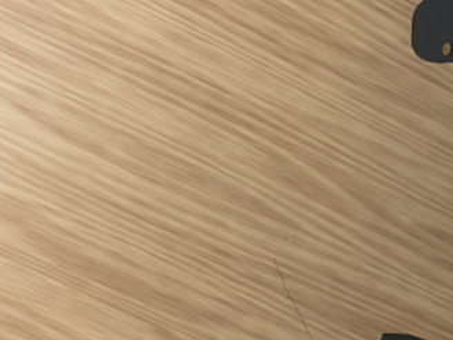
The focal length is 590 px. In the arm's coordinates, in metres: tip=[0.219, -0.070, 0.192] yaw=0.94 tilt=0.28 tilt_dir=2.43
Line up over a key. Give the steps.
Key: at (448, 8)
Going straight down, the gripper lands at: (104, 171)
Error right in the picture ≈ 0.097 m
Error up in the picture ≈ 0.051 m
Picture right, in the arm's axes = (cos(yaw), sin(yaw)) = (cos(0.94), sin(0.94)) = (0.590, 0.808)
Picture up, in the arm's axes = (-sin(yaw), cos(yaw)) = (-0.808, 0.590)
Move = error right × picture right + error up × picture up = 0.097 × (0.590, 0.808) + 0.051 × (-0.808, 0.590) = (0.016, 0.108) m
Goal = tip + move = (0.219, -0.070) + (0.016, 0.108) = (0.235, 0.038) m
Distance to move = √(0.016² + 0.108²) = 0.109 m
Lined up to begin with (within 0.02 m)? 0.109 ≥ 0.02, so no
